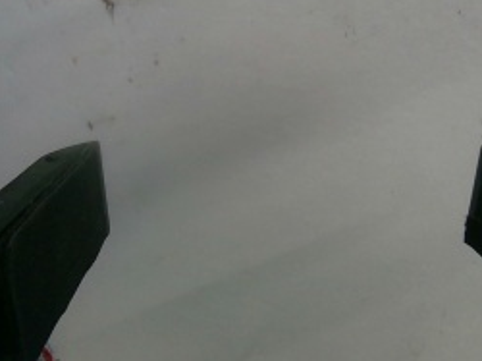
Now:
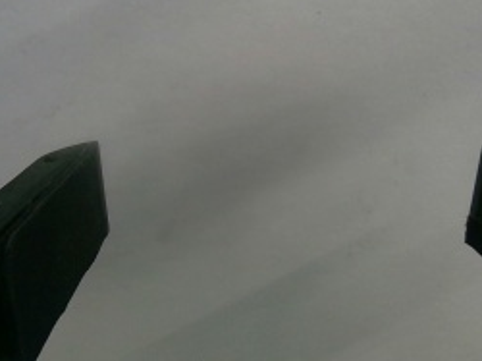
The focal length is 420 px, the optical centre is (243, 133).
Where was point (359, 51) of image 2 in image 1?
[422, 223]
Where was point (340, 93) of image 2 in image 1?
[402, 256]
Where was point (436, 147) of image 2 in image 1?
[480, 304]
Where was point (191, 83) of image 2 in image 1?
[276, 243]
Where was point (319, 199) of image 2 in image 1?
[374, 341]
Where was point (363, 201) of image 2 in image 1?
[412, 345]
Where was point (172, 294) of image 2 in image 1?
out of view
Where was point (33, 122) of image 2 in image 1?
[138, 267]
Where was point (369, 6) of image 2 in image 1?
[434, 187]
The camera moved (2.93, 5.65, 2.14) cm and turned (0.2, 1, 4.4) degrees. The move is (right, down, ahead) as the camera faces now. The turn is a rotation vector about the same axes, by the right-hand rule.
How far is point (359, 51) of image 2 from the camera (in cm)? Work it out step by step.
In image 1: (422, 223)
Lens distortion: small
With the camera's turn undone = (422, 223) rotated by (-0.2, -1, -4.4) degrees = (420, 210)
Disparity in y = 210 - 51 = 159 px
Pixels from centre = 210 - 133 = 77 px
Depth = (focal length · move down - pixels from centre · move ahead) / disparity = (420 · 5.65 - 77 · 2.14) / 159 = (2373 - 164.78) / 159 = 2208.22 / 159 = 13.9 cm
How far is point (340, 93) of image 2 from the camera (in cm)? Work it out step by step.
In image 1: (402, 256)
Lens distortion: small
With the camera's turn undone = (402, 256) rotated by (-0.2, -1, -4.4) degrees = (403, 245)
Disparity in y = 245 - 93 = 152 px
Pixels from centre = 245 - 133 = 112 px
Depth = (focal length · move down - pixels from centre · move ahead) / disparity = (420 · 5.65 - 112 · 2.14) / 152 = (2373 - 239.68) / 152 = 2133.32 / 152 = 14.0 cm
